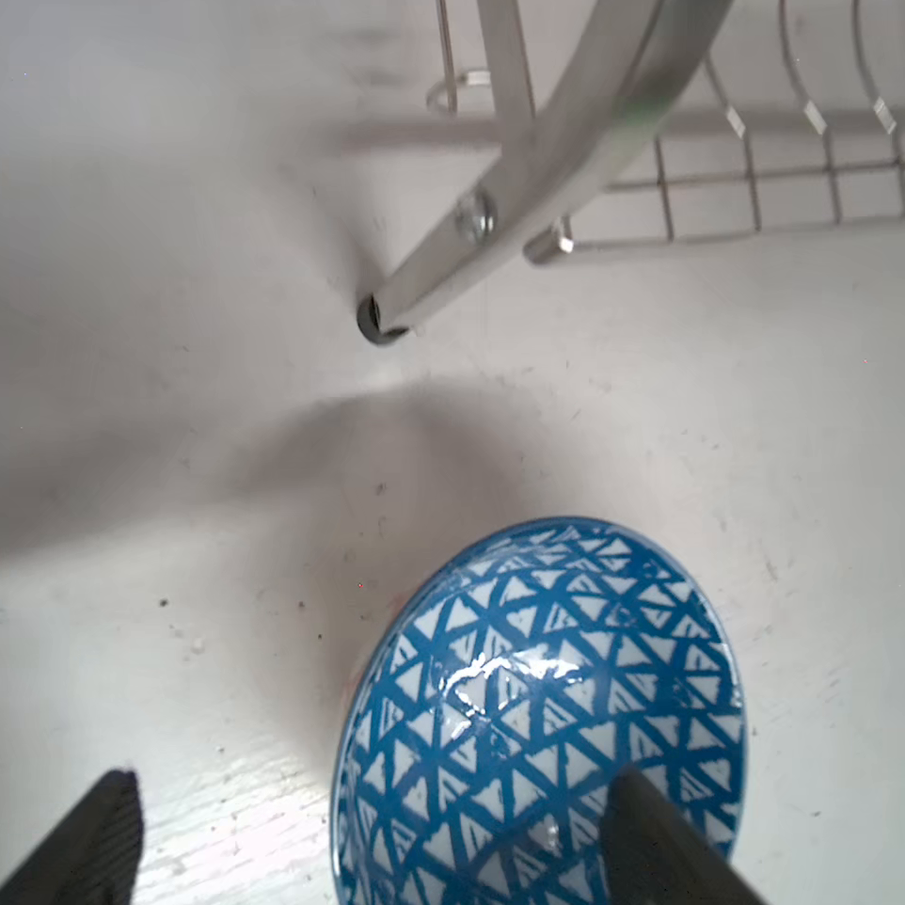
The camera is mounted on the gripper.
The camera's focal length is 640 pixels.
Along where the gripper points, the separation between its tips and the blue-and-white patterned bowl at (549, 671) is 9 centimeters.
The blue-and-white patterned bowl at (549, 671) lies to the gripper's right.
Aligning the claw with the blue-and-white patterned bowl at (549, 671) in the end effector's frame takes 6 centimeters right and 7 centimeters down.
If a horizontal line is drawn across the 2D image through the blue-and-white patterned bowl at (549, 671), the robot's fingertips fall below it.
